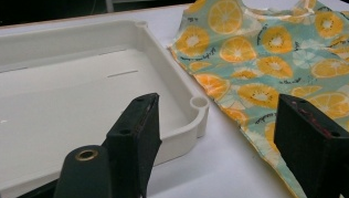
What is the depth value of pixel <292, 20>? It's roughly 33.8cm from the lens.
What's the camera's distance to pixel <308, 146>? 7.6cm or so.
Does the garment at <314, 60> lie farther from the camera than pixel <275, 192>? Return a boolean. true
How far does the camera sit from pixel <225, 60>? Roughly 31.0cm from the viewpoint.
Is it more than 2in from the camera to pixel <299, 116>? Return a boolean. true
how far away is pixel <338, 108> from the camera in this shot About 21.6cm.
